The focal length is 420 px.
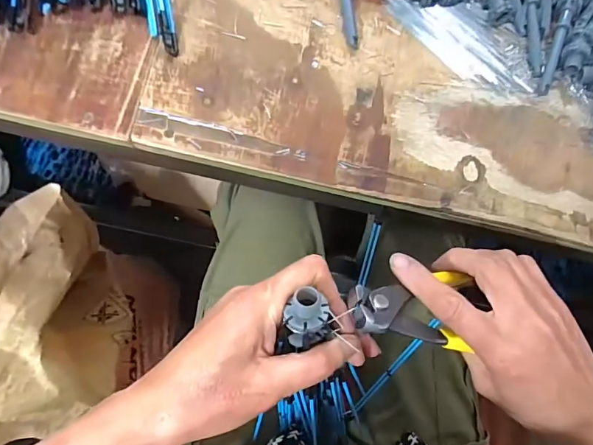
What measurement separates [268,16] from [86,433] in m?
0.341

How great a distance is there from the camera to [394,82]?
1.235 feet

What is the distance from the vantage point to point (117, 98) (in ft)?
1.231

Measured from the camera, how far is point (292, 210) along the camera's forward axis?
1.412 ft

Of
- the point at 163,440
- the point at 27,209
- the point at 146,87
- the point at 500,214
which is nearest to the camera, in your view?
the point at 163,440

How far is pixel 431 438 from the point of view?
15.18 inches

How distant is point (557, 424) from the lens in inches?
8.69

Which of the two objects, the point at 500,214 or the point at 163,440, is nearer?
the point at 163,440

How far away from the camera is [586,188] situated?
347mm

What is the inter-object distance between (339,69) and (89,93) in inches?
7.93

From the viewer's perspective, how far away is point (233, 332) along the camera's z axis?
0.215 meters

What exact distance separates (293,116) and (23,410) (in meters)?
0.391

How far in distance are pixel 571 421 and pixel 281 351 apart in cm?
18.1

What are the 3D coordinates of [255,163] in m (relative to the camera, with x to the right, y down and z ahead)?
(-0.029, -0.046, 0.358)

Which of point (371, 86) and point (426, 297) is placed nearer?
point (426, 297)

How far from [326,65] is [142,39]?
0.151 m

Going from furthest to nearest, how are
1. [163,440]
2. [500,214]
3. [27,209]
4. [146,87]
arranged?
[27,209] → [146,87] → [500,214] → [163,440]

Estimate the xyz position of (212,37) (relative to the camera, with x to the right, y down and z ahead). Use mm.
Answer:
(-65, -152, 389)

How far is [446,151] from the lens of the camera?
360mm

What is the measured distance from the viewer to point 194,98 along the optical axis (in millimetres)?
374

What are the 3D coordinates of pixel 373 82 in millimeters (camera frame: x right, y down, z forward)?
(71, -120, 376)

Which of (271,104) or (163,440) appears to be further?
(271,104)

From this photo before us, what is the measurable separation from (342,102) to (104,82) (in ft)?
0.627
